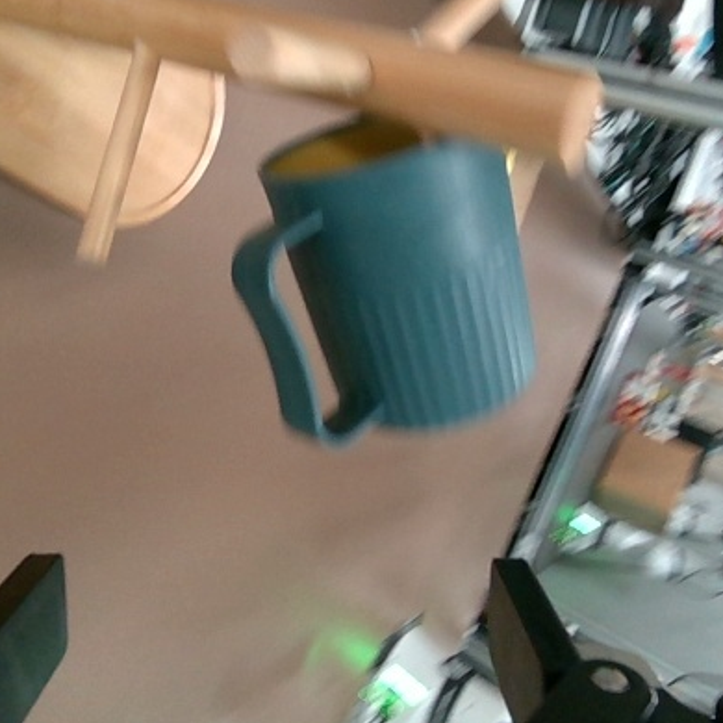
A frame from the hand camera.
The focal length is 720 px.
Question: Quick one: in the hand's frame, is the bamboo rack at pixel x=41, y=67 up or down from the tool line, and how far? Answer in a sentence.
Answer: The gripper's vertical error to the bamboo rack at pixel x=41, y=67, expressed in its own frame, is 16.2 centimetres up.

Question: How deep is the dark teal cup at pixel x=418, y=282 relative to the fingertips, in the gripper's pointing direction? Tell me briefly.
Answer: About 5.5 centimetres, forward only.

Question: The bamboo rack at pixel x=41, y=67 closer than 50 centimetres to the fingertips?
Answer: yes

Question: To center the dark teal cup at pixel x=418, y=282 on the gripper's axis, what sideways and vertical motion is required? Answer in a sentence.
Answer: It's 3.7 centimetres to the right and 6.3 centimetres up in the gripper's frame.

